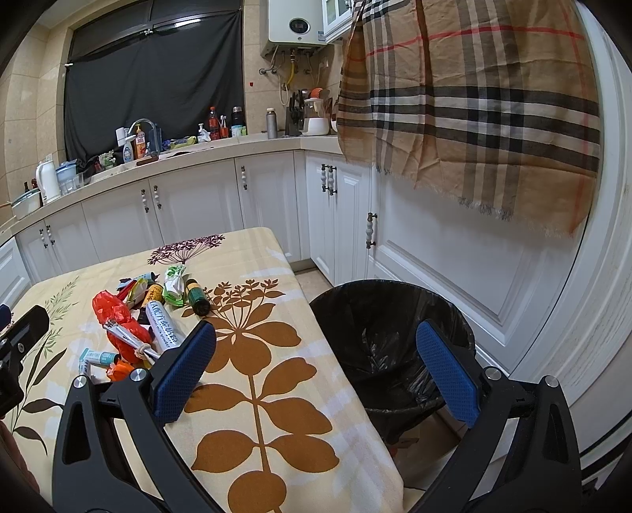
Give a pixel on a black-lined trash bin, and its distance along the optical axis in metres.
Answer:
(392, 339), 0.434 metres

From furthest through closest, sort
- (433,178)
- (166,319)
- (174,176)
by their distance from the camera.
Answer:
(174,176)
(433,178)
(166,319)

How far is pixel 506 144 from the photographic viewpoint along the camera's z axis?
250mm

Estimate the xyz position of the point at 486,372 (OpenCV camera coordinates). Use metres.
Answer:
(0.060, 0.042, 0.063)

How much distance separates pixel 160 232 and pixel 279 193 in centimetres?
64.3

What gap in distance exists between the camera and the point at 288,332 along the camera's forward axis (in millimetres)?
249

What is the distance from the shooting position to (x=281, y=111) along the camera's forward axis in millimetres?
1472

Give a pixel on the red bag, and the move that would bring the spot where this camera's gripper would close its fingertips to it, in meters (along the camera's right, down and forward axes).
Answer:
(117, 319), offset (-0.226, 0.037, 0.070)

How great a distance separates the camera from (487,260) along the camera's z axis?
1.267ft

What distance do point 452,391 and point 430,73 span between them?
482 mm

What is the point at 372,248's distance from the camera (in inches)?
30.94

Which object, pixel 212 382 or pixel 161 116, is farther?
pixel 161 116

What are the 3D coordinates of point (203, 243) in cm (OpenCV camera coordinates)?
(-22.9, -2.3, 45.5)

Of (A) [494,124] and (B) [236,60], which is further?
(B) [236,60]

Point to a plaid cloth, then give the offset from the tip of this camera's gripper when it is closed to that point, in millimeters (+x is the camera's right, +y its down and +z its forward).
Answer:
(474,105), offset (247, -271, 142)

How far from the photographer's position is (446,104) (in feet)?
1.052

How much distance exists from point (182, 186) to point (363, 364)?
3.478ft

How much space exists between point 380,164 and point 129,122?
1.724 meters

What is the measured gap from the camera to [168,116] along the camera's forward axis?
1.239m

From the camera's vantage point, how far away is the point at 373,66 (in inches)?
17.79
